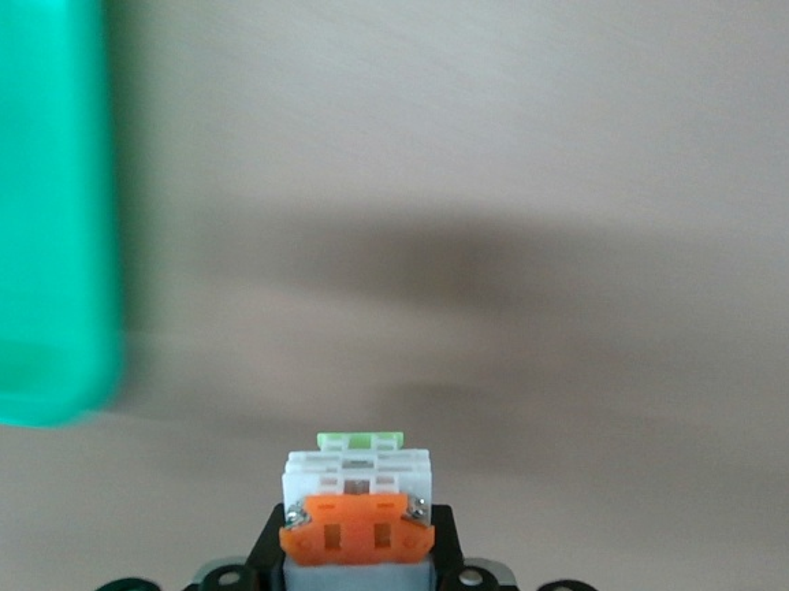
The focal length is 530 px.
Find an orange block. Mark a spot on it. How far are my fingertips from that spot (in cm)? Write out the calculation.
Where the fingertips would meet: pixel (362, 534), depth ≈ 16.4 cm
Orange block: pixel (356, 527), depth ≈ 12.4 cm
Ahead = object depth − fingertip depth = 12.4 − 16.4 = -4.0 cm
Right of the fingertips ≈ 0.1 cm
Down from the fingertips ≈ -1.7 cm
Total distance = √(ahead² + right² + down²) = √((-4.0)² + 0.1² + (-1.7)²) = 4.3 cm
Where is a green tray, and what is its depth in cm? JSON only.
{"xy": [37, 246], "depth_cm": 21.2}
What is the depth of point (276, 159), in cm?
19.5
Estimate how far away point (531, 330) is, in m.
0.214
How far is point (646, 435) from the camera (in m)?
0.229
